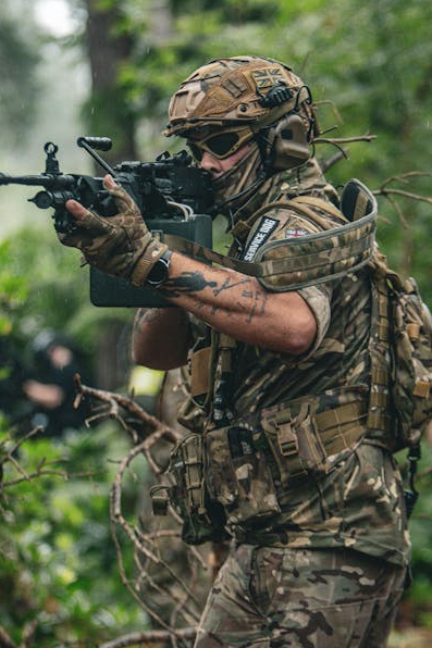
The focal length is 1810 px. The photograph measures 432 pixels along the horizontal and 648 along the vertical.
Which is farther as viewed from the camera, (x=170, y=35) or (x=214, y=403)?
(x=170, y=35)

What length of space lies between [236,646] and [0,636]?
1.10 m

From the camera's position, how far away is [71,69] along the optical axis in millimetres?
23888

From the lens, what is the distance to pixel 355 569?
5.53 metres

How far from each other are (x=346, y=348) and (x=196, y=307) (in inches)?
31.4

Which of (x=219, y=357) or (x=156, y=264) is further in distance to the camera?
(x=219, y=357)

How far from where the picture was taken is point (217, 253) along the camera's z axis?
5.29 meters

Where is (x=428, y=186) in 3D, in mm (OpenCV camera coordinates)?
(1841, -1194, 15768)

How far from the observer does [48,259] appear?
97.4 ft

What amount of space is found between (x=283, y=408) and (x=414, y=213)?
10.7 metres

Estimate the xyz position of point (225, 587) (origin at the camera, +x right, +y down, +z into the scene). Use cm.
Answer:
(3, 84, 580)

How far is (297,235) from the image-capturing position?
5211mm

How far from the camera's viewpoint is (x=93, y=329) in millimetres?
24343

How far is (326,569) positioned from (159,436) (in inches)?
62.9

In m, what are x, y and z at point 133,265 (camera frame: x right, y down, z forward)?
(-0.22, -0.16, 4.89)

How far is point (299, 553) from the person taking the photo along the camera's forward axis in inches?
217

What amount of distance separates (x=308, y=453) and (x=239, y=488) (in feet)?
1.08

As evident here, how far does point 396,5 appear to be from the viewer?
15413 millimetres

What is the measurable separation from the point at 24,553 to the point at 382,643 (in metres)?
3.29

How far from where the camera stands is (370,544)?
18.1 feet

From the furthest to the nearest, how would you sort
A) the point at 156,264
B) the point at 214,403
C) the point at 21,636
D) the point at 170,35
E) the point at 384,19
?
the point at 170,35, the point at 384,19, the point at 21,636, the point at 214,403, the point at 156,264

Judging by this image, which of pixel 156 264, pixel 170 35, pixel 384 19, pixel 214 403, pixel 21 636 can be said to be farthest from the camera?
pixel 170 35

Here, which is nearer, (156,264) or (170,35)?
(156,264)
